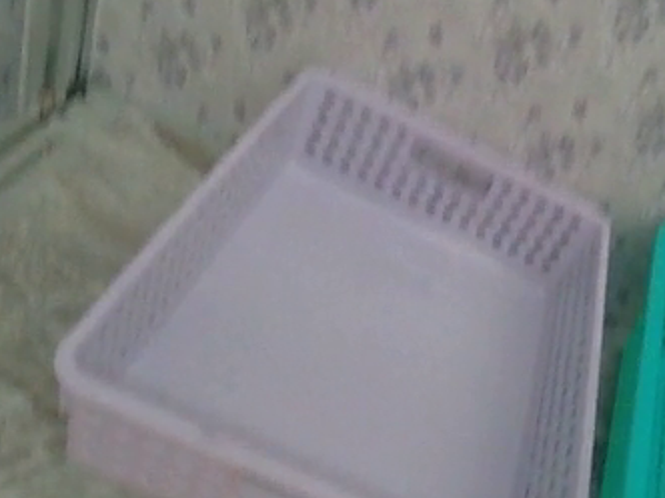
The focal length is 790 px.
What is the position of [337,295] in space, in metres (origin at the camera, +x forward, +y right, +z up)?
(0.546, 0.005, -0.032)

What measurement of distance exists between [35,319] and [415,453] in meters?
0.229

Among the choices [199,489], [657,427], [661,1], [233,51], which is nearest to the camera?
[199,489]

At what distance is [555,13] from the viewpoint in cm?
52.6

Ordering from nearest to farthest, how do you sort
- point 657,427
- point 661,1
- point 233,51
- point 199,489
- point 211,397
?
point 199,489 < point 211,397 < point 661,1 < point 657,427 < point 233,51

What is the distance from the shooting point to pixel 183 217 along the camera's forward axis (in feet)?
1.434

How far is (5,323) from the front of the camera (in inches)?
17.90

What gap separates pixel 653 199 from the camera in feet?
1.894

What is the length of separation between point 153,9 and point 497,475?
42.0cm

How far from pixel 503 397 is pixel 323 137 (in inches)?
9.54

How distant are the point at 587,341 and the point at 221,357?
226 millimetres

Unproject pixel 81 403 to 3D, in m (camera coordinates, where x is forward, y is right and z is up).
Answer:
(0.356, -0.108, -0.067)

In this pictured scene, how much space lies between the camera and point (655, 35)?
1.680ft

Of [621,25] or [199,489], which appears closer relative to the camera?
[199,489]

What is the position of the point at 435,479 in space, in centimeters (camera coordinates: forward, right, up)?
(45.6, 6.1, -13.7)

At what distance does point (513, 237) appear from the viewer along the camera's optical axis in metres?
0.612

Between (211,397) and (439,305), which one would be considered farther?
(439,305)

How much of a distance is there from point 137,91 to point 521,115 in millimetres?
304

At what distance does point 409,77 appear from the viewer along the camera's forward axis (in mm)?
586

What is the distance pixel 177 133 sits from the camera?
0.631 m

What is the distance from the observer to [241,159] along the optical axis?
0.498 metres

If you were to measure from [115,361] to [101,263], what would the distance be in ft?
0.321

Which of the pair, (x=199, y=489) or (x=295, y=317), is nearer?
(x=199, y=489)
